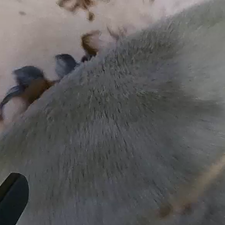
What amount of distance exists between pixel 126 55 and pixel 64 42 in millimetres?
107

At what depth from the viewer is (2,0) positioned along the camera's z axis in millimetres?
391

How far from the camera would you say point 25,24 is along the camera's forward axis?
0.38 meters

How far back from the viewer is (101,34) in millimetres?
368

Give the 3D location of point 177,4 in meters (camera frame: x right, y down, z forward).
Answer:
(0.111, -0.187, 0.368)

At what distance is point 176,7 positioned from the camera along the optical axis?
0.37 m

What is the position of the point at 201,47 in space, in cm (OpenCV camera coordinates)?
(14.1, -10.4, 34.6)

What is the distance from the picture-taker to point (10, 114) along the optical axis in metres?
0.36

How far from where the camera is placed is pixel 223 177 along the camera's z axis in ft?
0.99

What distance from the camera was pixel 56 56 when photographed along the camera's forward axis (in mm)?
369

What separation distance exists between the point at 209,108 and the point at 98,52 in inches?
7.49

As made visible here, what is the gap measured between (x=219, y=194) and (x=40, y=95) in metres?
0.31

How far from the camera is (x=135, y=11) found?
370 millimetres

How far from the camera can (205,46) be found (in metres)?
0.35

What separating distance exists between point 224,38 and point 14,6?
383 millimetres

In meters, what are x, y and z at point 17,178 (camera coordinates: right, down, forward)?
(-0.053, 0.037, 0.120)

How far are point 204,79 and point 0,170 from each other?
347mm
